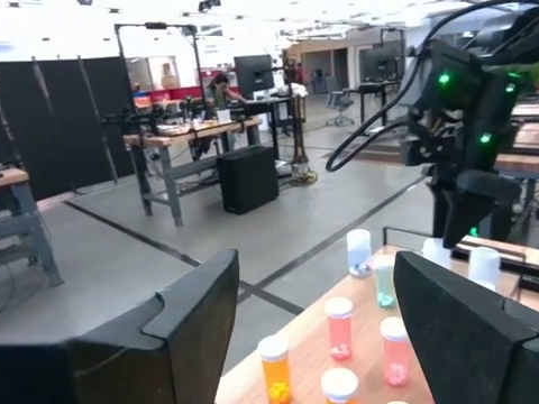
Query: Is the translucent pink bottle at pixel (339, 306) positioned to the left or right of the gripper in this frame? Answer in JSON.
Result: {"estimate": "right"}
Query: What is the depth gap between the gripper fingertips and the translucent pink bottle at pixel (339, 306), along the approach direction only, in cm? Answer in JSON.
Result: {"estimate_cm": 21.1}
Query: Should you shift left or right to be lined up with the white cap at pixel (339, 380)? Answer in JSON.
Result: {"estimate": "right"}
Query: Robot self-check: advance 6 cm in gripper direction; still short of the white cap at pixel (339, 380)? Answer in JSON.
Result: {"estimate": true}
